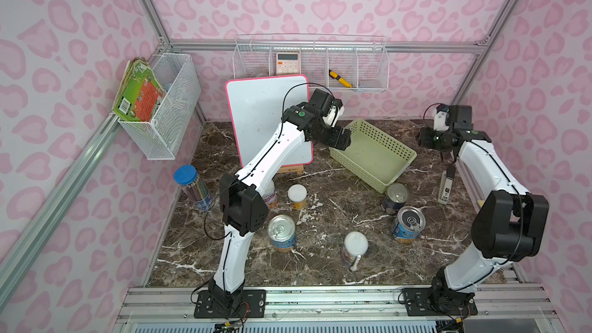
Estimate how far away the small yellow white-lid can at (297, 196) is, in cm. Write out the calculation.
True span: about 9.0 cm
Edge pixels: (297, 184), (297, 209)
Span in pixels = 209 - 184 = 25 px
Focal length: about 260 px
Distance from the camera = focal length * true span / span in pixels = 260 * 9.0 / 25 = 93.6 cm
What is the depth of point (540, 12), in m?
0.766
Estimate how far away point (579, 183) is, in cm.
67.3
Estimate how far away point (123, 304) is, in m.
0.759
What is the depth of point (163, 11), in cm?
88.3
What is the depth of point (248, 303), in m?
0.744
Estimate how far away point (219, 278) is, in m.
0.634
